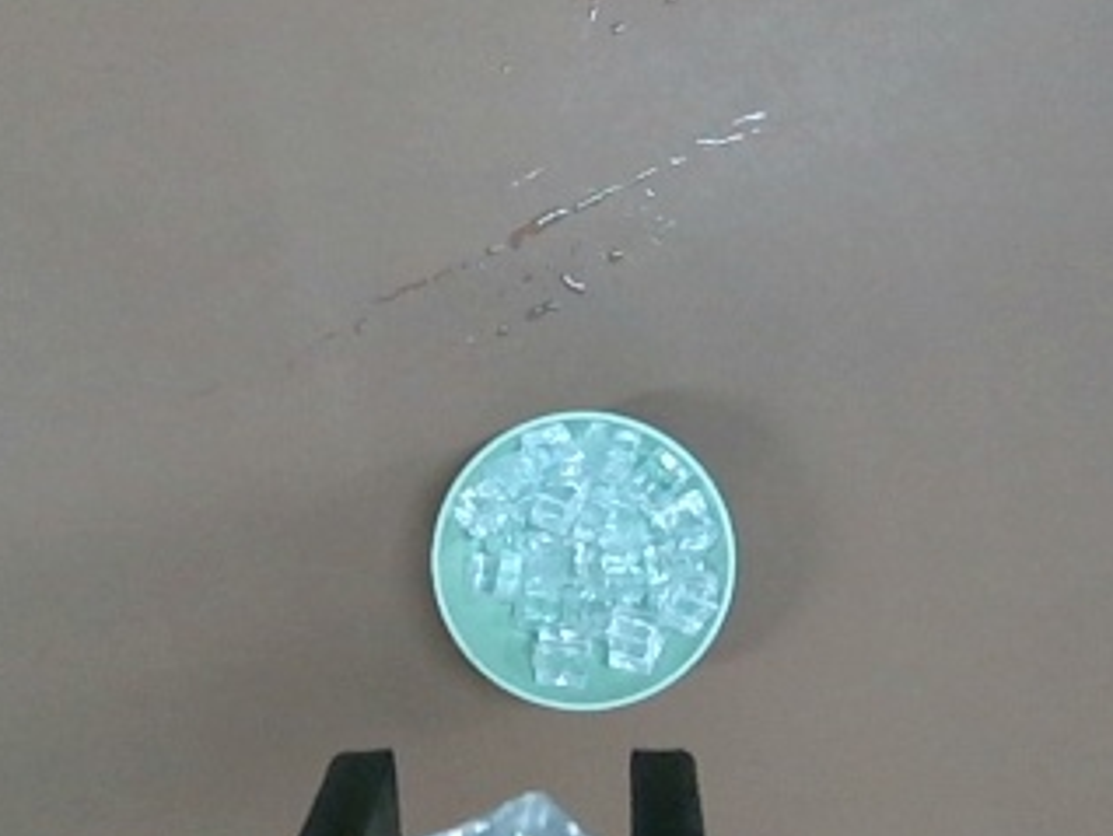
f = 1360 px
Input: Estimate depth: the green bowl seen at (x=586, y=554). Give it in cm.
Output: 62 centimetres
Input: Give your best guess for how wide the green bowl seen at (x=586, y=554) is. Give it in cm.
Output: 14 centimetres
